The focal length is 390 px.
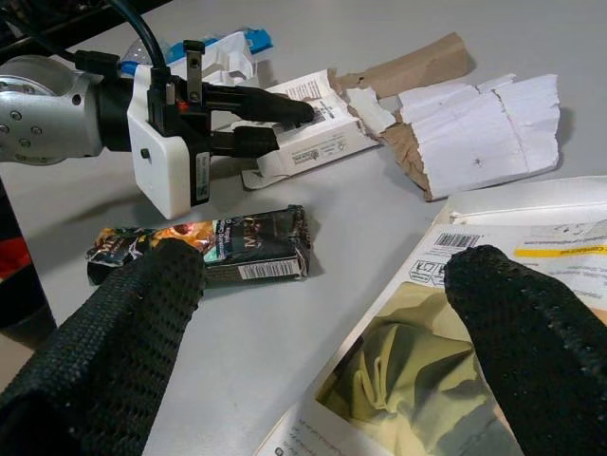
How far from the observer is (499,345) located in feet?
0.257

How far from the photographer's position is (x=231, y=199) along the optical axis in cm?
26.7

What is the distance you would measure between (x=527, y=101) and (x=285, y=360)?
197 mm

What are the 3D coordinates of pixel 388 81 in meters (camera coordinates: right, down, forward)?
(0.069, -0.113, 0.303)

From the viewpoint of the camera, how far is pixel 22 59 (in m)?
0.226

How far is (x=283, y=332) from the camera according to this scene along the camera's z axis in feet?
0.598

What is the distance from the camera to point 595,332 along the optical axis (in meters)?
0.060

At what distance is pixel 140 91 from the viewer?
8.55 inches

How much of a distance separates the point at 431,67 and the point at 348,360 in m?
0.249

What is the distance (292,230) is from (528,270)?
0.138 m

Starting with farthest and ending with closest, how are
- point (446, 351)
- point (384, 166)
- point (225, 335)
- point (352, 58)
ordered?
1. point (352, 58)
2. point (384, 166)
3. point (225, 335)
4. point (446, 351)

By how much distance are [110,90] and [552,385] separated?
0.825 ft

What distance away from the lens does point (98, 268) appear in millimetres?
213

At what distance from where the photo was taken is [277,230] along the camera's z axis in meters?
0.203

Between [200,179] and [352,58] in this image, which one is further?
[352,58]

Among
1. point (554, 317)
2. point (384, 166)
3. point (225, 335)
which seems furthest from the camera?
point (384, 166)

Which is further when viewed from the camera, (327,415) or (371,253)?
(371,253)

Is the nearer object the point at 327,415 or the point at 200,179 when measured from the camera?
the point at 327,415

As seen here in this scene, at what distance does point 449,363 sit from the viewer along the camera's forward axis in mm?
117

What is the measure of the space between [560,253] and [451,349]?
5.1 centimetres

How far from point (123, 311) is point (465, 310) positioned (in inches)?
2.94

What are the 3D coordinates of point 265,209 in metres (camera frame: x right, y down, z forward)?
(-0.024, -0.010, 0.251)

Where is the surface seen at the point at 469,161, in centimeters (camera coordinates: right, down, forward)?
(9.2, -3.4, 20.9)
